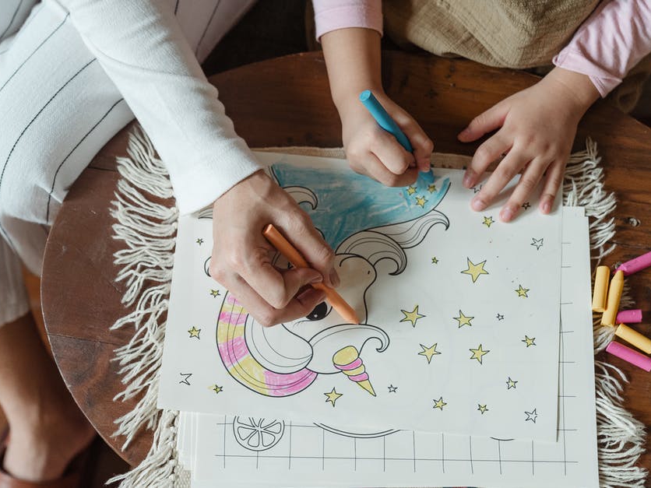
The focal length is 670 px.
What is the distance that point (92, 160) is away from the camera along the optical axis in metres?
0.68

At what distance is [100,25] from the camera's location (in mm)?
634

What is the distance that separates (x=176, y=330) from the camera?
2.02 ft

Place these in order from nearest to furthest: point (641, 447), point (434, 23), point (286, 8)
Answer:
point (641, 447)
point (434, 23)
point (286, 8)

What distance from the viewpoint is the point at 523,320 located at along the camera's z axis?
2.04 ft

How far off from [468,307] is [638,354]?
0.51ft

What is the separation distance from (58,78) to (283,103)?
0.23 meters

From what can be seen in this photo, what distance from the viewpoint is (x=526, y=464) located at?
22.9 inches

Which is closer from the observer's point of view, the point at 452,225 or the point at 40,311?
the point at 452,225

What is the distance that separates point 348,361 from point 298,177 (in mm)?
190

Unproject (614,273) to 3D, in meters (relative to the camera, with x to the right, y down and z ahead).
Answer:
(0.28, 0.03, 0.64)

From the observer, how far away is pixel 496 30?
0.70 m

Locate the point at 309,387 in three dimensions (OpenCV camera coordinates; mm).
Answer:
(-14, 128, 599)

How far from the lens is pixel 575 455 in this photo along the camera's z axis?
1.92ft

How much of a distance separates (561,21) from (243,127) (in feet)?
1.11

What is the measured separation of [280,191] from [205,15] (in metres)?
0.27

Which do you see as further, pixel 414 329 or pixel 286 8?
pixel 286 8

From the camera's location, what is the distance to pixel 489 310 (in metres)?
0.62

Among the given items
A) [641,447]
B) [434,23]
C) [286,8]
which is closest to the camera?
[641,447]

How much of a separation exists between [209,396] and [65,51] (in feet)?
1.23

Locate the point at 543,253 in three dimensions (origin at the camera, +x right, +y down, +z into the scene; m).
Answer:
(0.21, 0.01, 0.64)

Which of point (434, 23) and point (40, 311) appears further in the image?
point (40, 311)

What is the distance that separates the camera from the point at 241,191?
0.61 m
